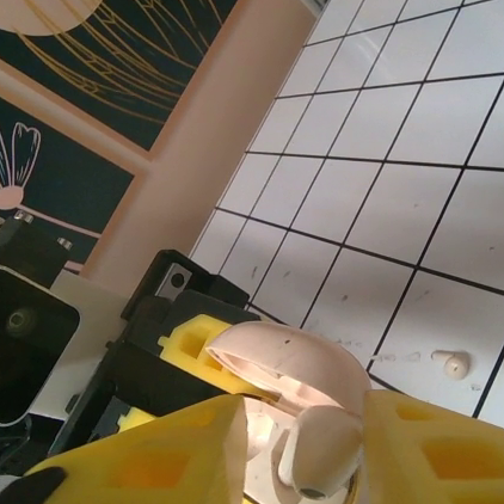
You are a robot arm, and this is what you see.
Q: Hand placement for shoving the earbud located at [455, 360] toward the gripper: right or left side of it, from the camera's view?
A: right
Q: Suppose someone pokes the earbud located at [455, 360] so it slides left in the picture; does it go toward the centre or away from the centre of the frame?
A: toward the centre
